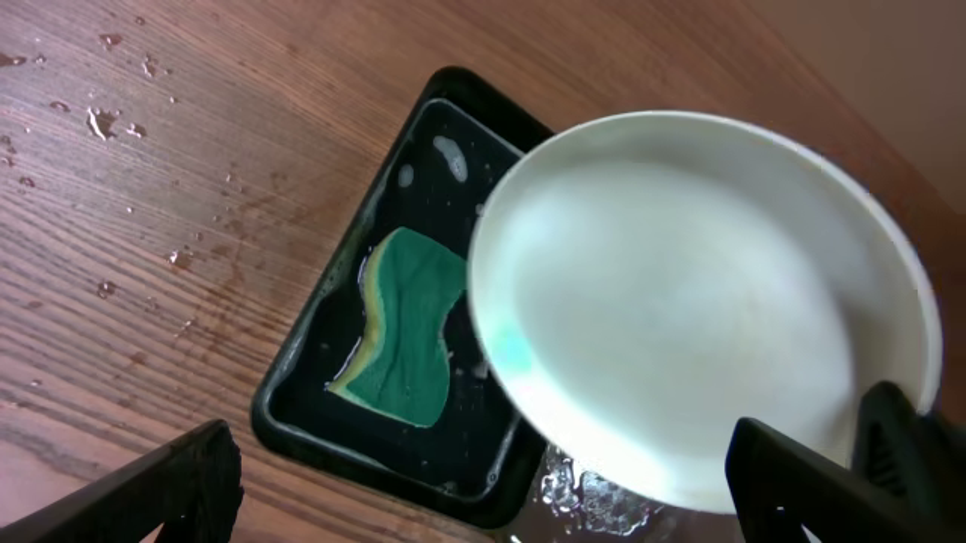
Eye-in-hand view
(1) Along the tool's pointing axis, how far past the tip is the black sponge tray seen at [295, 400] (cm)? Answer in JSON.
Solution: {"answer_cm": 16.7}
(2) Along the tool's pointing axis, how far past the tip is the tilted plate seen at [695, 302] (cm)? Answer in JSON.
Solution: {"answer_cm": 11.3}
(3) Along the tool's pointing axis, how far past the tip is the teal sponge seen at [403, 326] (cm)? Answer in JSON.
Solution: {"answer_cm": 19.9}
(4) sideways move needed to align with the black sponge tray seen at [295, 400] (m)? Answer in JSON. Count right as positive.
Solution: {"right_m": -0.118}
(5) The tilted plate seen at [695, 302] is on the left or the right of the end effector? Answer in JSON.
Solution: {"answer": "right"}
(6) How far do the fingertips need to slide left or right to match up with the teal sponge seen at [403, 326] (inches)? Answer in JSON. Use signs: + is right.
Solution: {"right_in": -2.0}
